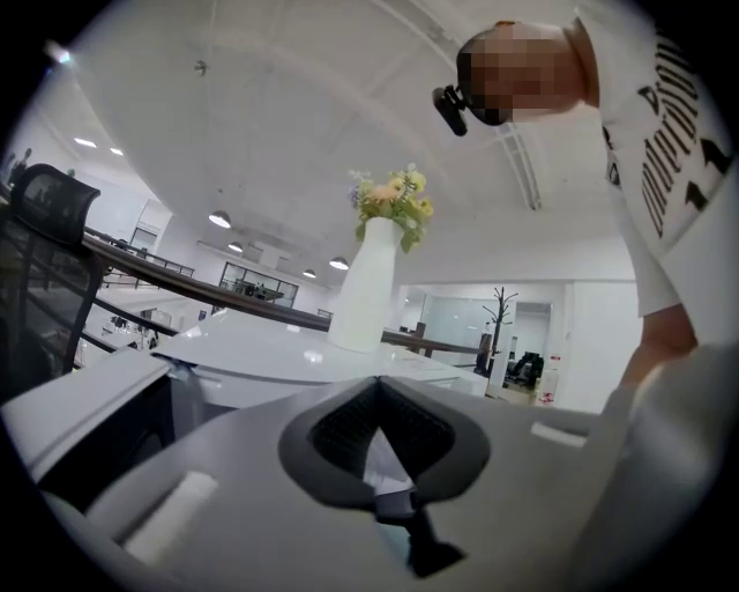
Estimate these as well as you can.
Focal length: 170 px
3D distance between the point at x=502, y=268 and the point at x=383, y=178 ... 250 centimetres
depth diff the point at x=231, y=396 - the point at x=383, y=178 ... -263 centimetres
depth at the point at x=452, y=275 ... 309 centimetres
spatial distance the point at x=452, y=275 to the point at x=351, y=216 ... 248 centimetres
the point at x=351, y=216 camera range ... 369 centimetres
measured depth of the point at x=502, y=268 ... 240 centimetres
